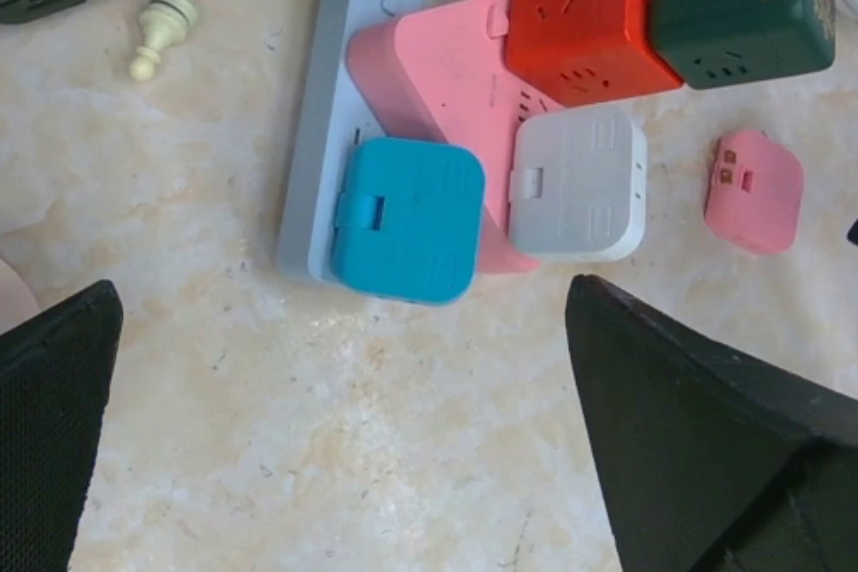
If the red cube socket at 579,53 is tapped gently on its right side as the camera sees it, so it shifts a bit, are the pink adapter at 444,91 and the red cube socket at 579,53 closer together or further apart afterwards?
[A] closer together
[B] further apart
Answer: A
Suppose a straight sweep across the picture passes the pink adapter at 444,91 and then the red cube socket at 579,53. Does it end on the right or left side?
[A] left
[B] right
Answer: B
